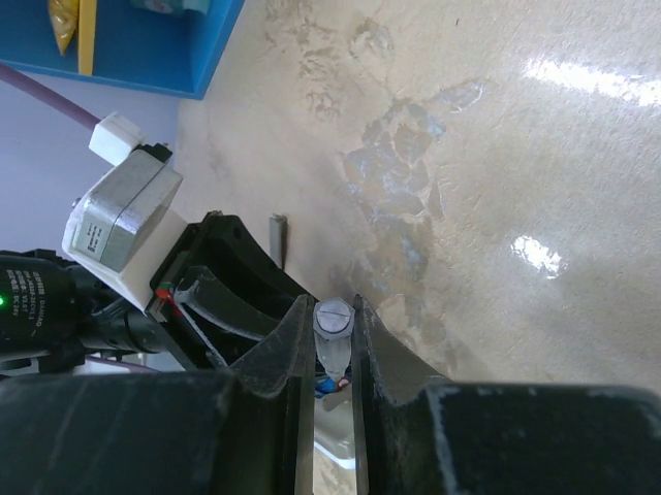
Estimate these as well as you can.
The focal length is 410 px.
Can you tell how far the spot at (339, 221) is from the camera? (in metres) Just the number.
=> 0.292
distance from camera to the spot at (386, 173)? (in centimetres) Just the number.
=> 24.8
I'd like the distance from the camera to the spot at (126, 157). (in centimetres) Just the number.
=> 17.3
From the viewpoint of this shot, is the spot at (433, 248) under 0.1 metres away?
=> no
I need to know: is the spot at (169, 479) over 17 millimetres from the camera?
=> yes
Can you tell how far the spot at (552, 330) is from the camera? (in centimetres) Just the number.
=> 16.8
